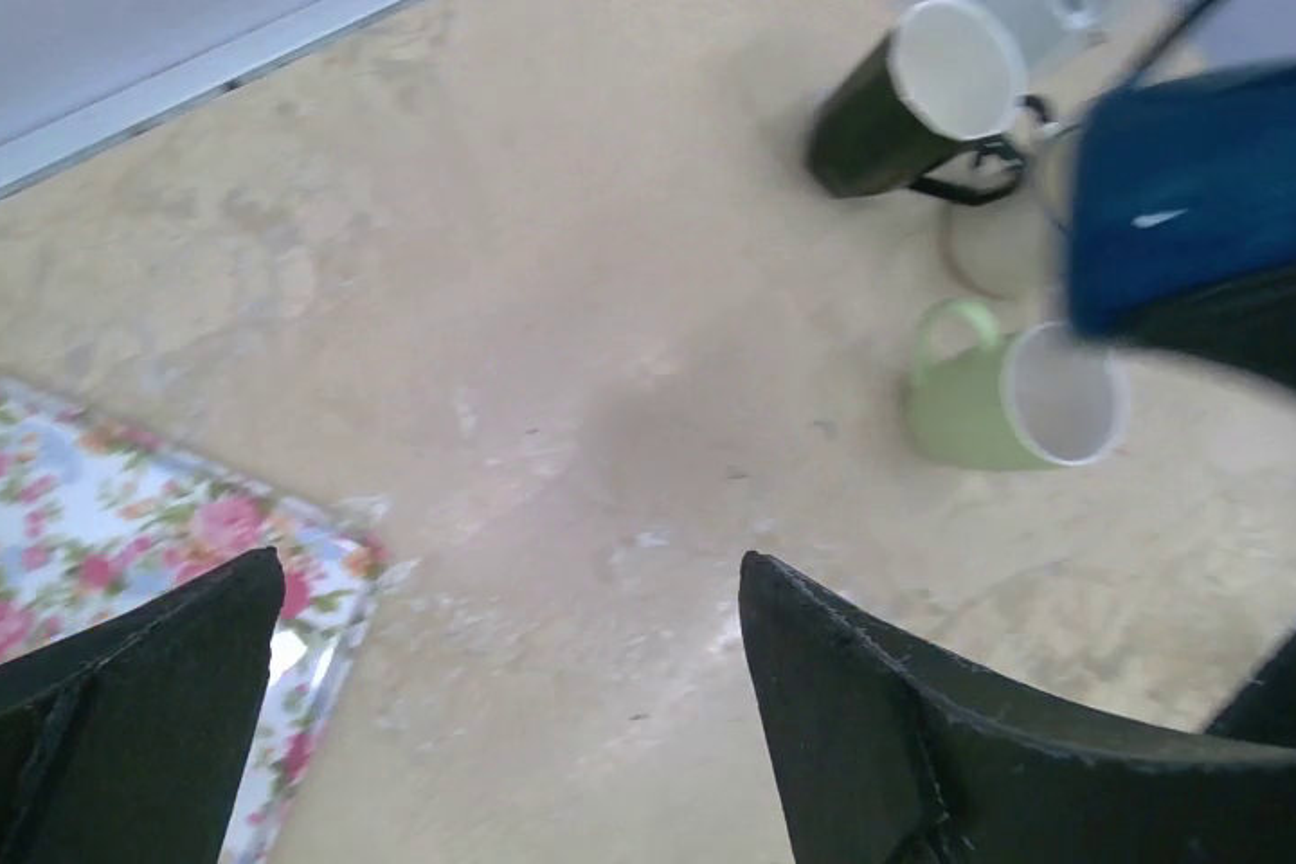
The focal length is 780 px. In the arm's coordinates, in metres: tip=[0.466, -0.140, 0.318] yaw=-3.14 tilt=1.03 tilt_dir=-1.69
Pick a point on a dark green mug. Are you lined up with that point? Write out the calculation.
Dark green mug: at (911, 99)
Going straight down, the gripper lands at: (425, 573)
Offset right in the picture: about 0.243 m
Offset up in the picture: about 0.252 m
Picture right, in the arm's axes = (cos(yaw), sin(yaw)) = (cos(-3.14), sin(-3.14)) = (-1.000, -0.002)
Picture up, in the arm's axes = (-sin(yaw), cos(yaw)) = (0.002, -1.000)
Move = offset right * picture right + offset up * picture up = 0.243 * (-1.000, -0.002) + 0.252 * (0.002, -1.000) = (-0.242, -0.252) m
New position = tip + move = (0.466, -0.140) + (-0.242, -0.252) = (0.224, -0.392) m
Length of the move = sqrt((-0.242)^2 + (-0.252)^2) = 0.349 m
Lined up (within 0.02 m)? 0.349 >= 0.02, so no
